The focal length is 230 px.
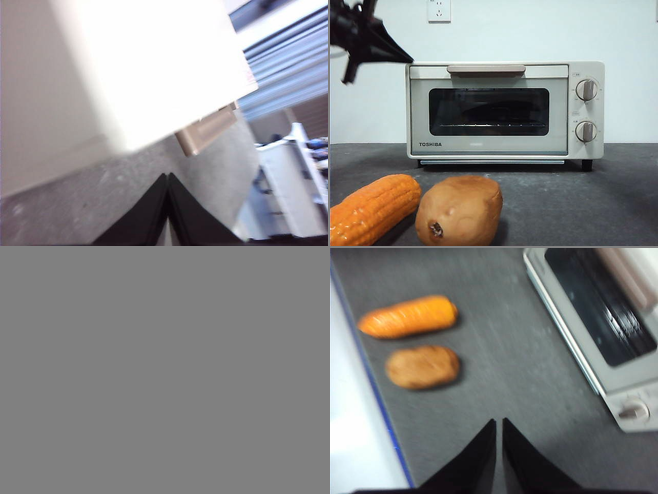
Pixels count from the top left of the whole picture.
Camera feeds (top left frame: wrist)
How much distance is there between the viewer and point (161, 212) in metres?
0.10

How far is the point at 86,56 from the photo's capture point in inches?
4.13

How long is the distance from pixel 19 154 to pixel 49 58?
76 mm

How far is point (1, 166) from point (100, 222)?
7.08 inches

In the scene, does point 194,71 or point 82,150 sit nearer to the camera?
point 82,150

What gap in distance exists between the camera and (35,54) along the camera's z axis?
0.12 m

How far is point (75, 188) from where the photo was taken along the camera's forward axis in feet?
1.00

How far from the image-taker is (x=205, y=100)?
19.6cm

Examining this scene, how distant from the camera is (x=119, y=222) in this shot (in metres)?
0.08

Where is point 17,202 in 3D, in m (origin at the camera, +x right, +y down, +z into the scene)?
(-0.160, 0.085, 0.248)

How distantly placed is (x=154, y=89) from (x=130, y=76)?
1.9 centimetres

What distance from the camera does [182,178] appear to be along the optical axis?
19.54 inches

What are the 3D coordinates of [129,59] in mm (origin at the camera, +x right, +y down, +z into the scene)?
(-21, -35, 125)

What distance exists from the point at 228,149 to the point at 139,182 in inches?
16.82

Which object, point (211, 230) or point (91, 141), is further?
point (91, 141)

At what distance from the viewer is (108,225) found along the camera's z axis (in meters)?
0.32

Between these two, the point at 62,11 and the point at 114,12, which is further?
the point at 114,12
